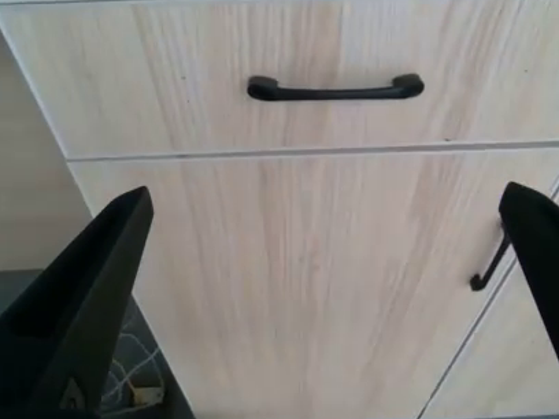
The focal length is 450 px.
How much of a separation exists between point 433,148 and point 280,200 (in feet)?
0.513

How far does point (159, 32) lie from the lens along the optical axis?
0.315 meters

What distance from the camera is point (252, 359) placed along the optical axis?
734mm

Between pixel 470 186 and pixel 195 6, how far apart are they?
322mm

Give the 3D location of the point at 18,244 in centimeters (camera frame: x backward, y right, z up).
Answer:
(-120.6, -69.4, -9.4)

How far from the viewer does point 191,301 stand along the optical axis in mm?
586

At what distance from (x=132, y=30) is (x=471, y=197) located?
0.367m

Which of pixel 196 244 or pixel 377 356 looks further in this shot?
pixel 377 356

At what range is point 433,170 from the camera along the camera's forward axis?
0.437 meters

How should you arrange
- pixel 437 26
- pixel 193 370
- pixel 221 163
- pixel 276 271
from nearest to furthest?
1. pixel 437 26
2. pixel 221 163
3. pixel 276 271
4. pixel 193 370

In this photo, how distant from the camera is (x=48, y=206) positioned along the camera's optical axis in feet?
3.633

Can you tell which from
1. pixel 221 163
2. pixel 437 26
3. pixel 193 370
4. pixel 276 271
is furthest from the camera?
pixel 193 370

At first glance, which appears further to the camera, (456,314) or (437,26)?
(456,314)

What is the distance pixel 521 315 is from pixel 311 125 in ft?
1.775

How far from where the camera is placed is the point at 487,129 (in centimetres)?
40.3

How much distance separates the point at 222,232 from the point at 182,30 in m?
0.222

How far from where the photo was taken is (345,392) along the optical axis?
88.5 centimetres

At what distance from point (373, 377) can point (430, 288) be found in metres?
0.316

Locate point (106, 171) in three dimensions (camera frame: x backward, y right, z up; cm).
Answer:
(-40.6, -15.5, 3.4)

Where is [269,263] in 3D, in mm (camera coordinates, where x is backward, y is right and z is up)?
(-530, -11, -65)

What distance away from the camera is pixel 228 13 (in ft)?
1.015

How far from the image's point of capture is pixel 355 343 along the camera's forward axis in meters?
0.714
